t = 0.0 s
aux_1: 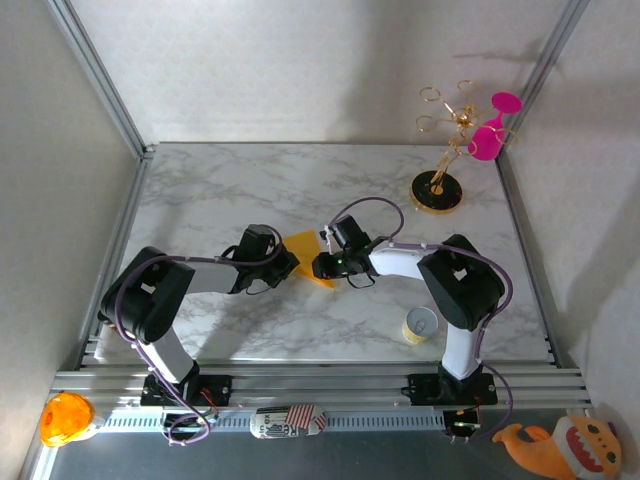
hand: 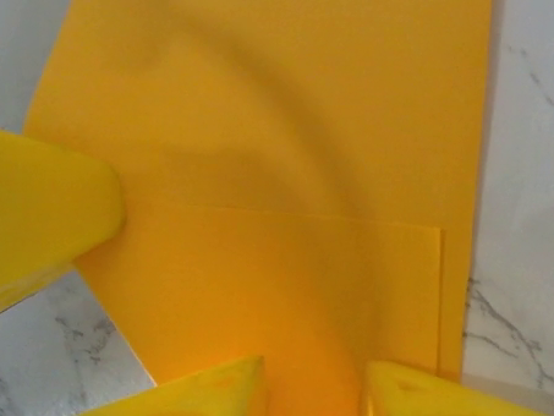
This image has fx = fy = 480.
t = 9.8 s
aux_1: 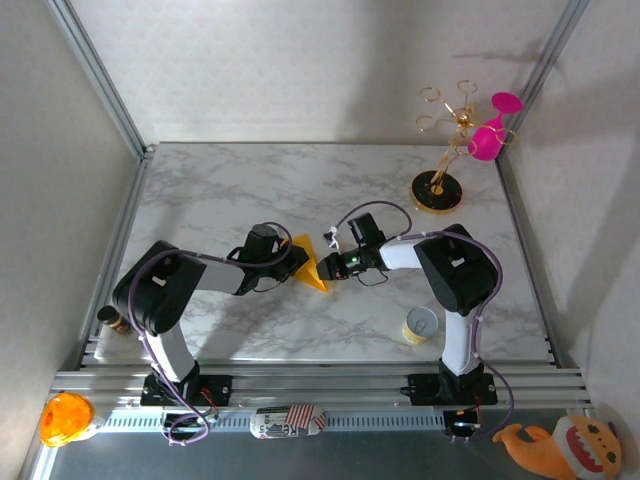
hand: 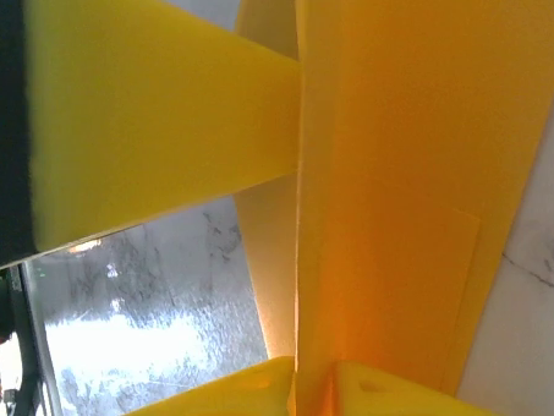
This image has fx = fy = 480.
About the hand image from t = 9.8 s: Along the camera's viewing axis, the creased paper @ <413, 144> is 9 cm out.
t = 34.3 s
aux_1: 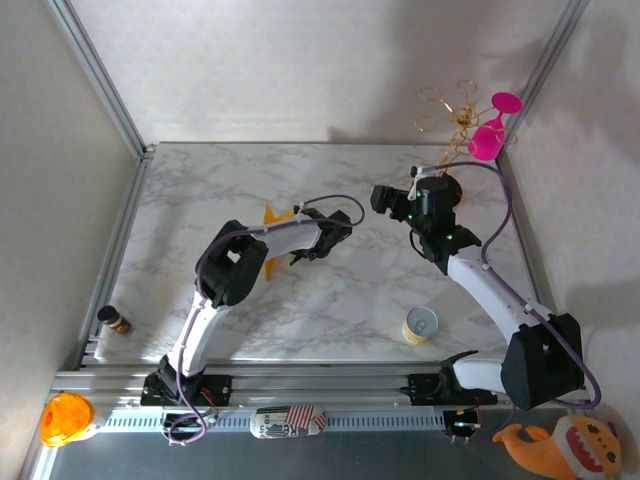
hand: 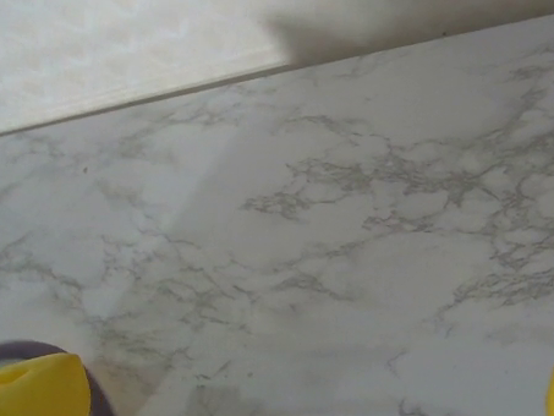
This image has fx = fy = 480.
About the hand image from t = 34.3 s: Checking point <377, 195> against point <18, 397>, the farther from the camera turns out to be point <377, 195>.
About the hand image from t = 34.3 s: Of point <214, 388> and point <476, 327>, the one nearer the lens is point <476, 327>.
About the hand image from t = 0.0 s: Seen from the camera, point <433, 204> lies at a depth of 9 cm.
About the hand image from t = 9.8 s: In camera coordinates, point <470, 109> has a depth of 8 cm.
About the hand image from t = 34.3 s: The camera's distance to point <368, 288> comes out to 34 cm.
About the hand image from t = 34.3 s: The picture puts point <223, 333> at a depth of 37 cm.
